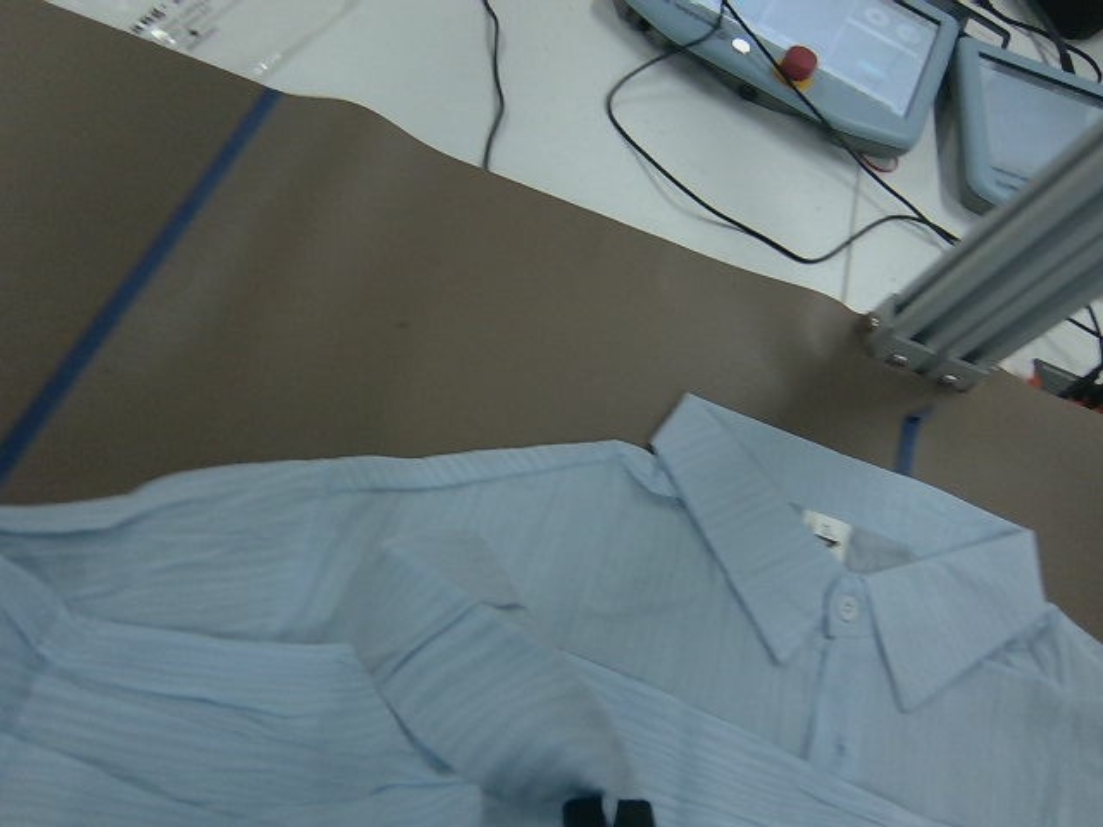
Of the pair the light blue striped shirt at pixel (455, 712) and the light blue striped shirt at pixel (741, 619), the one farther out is the light blue striped shirt at pixel (741, 619).
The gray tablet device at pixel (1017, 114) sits 73.8 centimetres from the camera.
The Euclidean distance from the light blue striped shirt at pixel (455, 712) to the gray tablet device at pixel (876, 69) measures 68.3 centimetres.
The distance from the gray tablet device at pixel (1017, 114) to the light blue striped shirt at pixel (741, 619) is 62.5 centimetres.
